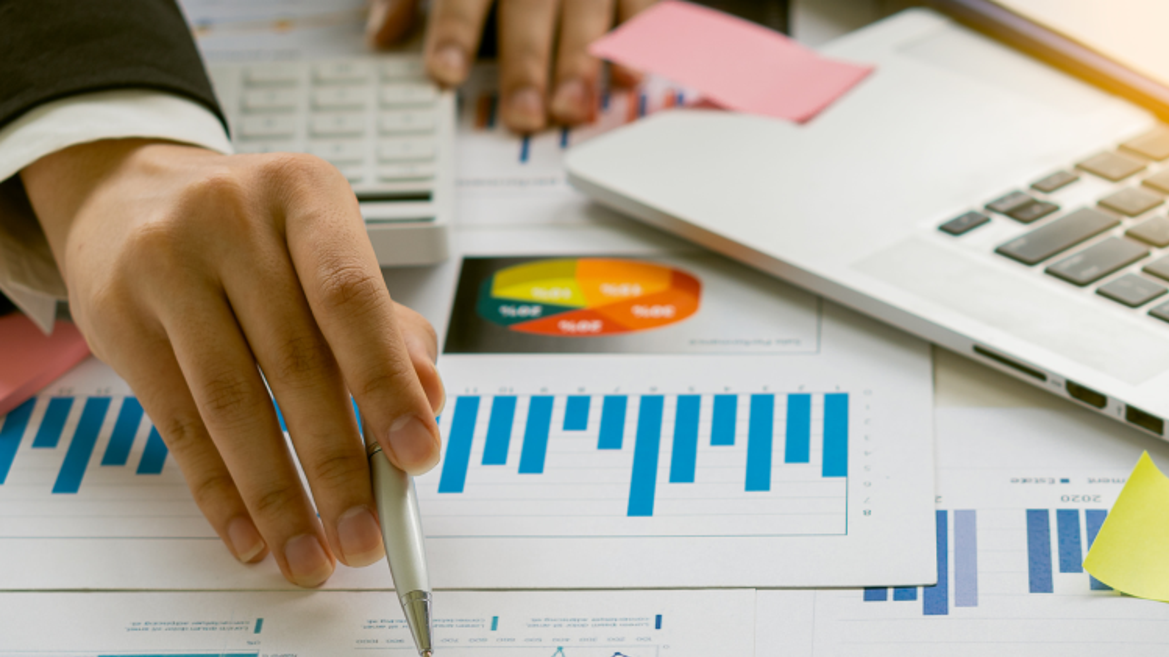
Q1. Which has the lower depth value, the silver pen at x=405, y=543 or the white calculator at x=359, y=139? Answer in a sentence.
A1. The silver pen is in front.

